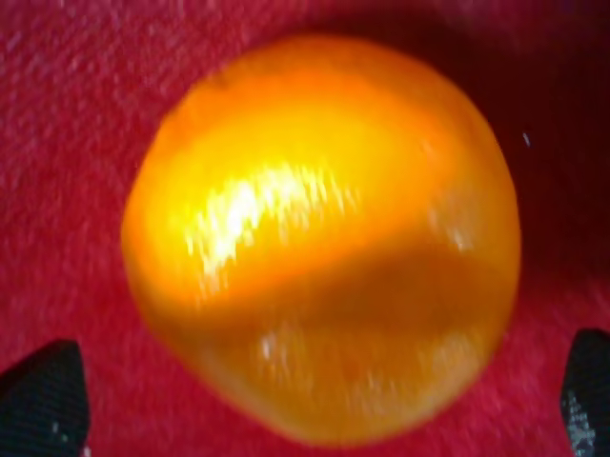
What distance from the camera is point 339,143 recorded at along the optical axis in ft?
0.28

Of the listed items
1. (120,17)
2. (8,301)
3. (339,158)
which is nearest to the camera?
(339,158)

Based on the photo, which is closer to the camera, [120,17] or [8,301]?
[120,17]

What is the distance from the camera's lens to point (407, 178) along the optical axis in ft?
0.29

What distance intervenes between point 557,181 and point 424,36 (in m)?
0.05

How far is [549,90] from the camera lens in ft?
0.45

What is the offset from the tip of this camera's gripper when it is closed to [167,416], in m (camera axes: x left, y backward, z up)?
(0.046, -0.052, -0.026)

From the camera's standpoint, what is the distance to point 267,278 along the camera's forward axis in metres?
0.09

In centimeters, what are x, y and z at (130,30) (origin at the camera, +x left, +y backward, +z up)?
(3.9, -12.7, 4.4)

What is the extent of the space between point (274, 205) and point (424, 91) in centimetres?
3.2

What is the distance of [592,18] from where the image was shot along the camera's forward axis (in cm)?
12.9

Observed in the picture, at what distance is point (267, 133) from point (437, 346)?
0.04 meters

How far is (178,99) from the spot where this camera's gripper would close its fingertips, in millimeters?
70

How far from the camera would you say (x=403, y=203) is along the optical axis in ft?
0.29

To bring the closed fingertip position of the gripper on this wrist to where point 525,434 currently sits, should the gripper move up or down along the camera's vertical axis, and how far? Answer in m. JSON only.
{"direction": "down", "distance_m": 0.034}

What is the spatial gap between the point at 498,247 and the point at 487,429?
0.357 ft

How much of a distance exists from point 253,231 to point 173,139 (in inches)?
0.84

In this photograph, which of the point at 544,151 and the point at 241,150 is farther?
the point at 544,151

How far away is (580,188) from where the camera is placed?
0.15 metres

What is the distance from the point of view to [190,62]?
0.13 metres

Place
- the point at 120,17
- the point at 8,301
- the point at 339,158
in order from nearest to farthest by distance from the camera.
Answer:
1. the point at 339,158
2. the point at 120,17
3. the point at 8,301

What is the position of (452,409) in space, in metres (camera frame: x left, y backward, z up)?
(-0.044, -0.179, -0.055)

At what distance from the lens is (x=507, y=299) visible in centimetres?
9.8

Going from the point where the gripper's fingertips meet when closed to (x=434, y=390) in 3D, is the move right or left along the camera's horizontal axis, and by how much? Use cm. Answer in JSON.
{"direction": "right", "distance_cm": 1.8}

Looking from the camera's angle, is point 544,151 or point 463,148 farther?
point 544,151

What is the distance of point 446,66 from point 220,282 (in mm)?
76

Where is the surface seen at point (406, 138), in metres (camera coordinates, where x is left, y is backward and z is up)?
(-0.015, -0.089, 0.014)
